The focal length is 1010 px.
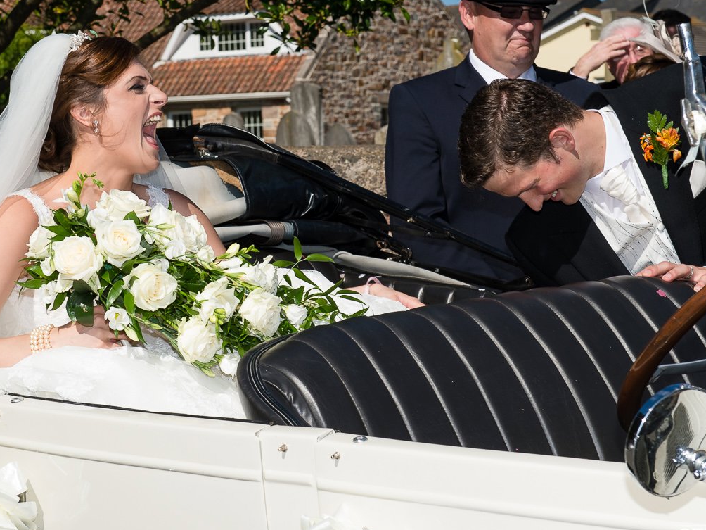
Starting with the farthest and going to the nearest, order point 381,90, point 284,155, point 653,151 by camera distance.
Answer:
point 381,90 > point 284,155 > point 653,151

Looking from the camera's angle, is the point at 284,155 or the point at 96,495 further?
the point at 284,155

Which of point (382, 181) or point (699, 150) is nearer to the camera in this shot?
point (699, 150)

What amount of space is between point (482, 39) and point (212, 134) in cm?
116

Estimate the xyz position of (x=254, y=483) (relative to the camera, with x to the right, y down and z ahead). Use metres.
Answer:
(-0.19, 0.41, 1.91)

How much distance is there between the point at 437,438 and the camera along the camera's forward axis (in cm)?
216

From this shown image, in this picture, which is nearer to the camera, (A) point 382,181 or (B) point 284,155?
(B) point 284,155

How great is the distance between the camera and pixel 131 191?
352 centimetres

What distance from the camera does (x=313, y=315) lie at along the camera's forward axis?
305 cm

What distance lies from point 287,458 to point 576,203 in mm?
1768

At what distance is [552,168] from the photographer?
2939mm

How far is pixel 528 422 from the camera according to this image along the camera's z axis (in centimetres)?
226

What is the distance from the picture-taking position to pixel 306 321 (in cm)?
302

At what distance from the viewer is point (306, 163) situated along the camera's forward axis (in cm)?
402

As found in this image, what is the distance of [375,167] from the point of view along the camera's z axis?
6.98 metres

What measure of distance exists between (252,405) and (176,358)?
2.94 ft

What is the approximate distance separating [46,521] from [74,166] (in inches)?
59.0

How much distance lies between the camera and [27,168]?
3350 mm

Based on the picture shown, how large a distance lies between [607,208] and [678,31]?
1.38 m

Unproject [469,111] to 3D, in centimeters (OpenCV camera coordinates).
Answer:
(34, -45, 298)

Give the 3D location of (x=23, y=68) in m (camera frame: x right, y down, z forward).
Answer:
(-1.11, -0.66, 3.36)

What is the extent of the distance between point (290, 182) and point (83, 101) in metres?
0.96

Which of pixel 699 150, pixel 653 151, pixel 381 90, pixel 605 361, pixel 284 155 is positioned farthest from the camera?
pixel 381 90
